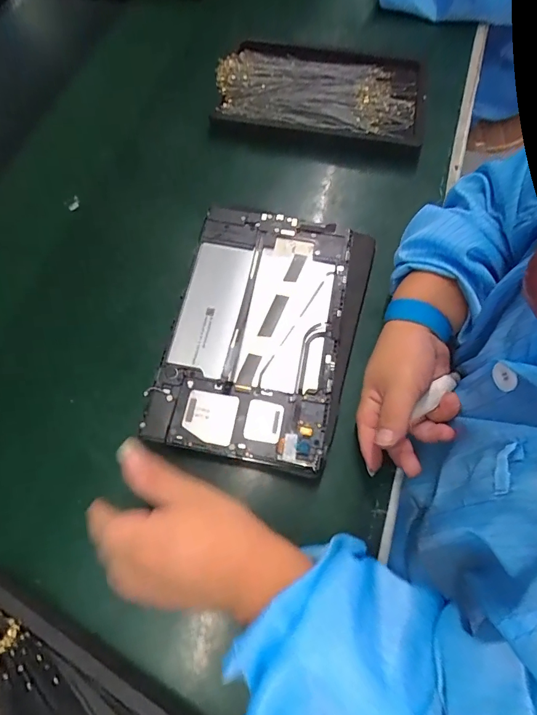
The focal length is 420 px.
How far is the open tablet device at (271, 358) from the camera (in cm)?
37.4
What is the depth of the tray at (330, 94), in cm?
48.3
